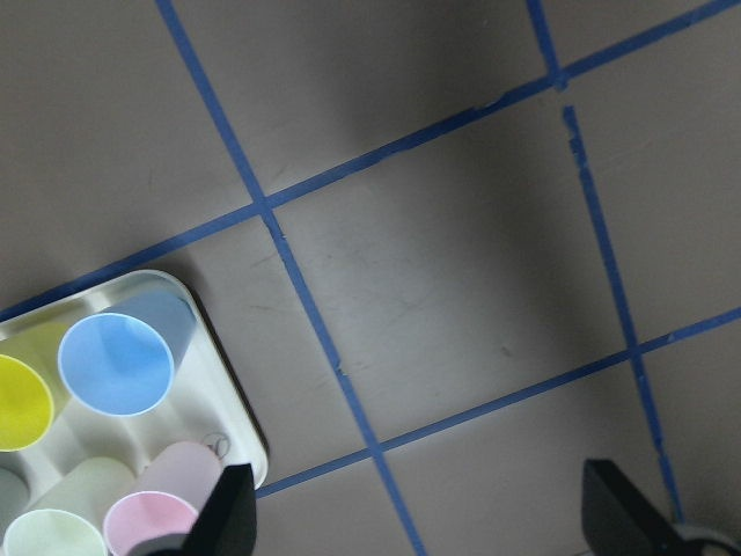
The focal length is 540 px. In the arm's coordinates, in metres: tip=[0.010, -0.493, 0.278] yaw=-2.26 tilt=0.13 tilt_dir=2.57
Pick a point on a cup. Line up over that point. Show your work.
Cup: at (122, 353)
Where the gripper would land: (385, 265)
Offset right in the image ≈ -0.201 m
Offset up in the image ≈ -0.054 m
Image right, in the arm's axes = (cos(yaw), sin(yaw)) = (cos(-2.26), sin(-2.26)) = (-0.636, -0.772)
Image up, in the arm's axes = (-sin(yaw), cos(yaw)) = (0.772, -0.636)
Move = offset right · image right + offset up · image up = -0.201 · (-0.636, -0.772) + (-0.054) · (0.772, -0.636) = (0.086, 0.190) m
Goal = tip + move = (0.010, -0.493) + (0.086, 0.190) = (0.096, -0.303) m
Length of the move = √(0.086² + 0.190²) = 0.209 m
Lined up before moving (within 0.02 m)? 0.209 ≥ 0.02, so no
